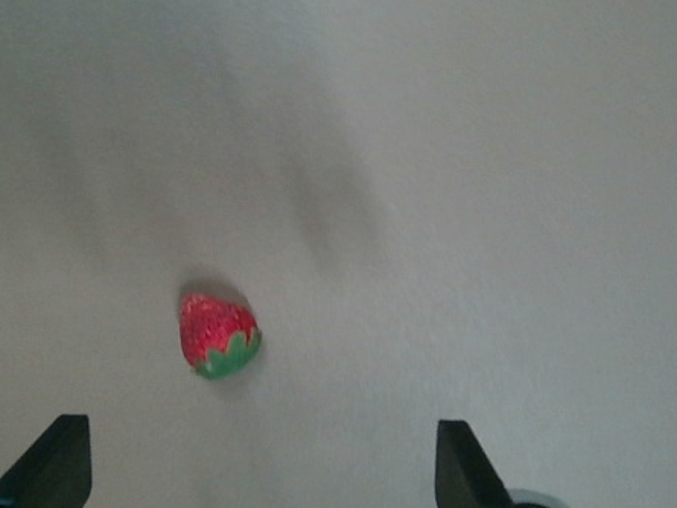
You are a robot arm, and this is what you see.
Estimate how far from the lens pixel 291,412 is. 25.3 centimetres.
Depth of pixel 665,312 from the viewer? 25.3 centimetres.
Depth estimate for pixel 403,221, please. 24.4 centimetres.
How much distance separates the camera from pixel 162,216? 24.0 centimetres.
